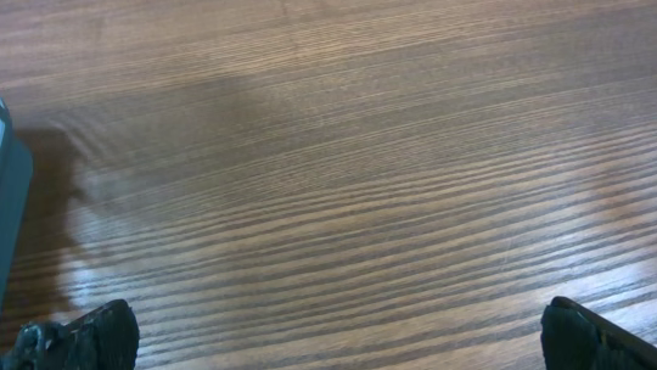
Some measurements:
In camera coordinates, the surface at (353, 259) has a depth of 0.248 metres.
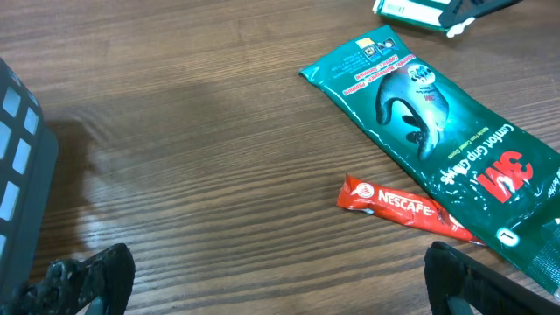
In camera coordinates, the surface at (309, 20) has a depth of 0.380 metres.
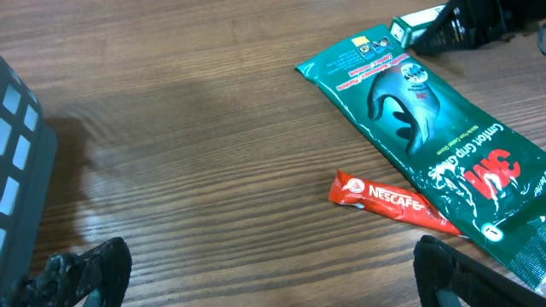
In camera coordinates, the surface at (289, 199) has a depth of 0.252 metres.
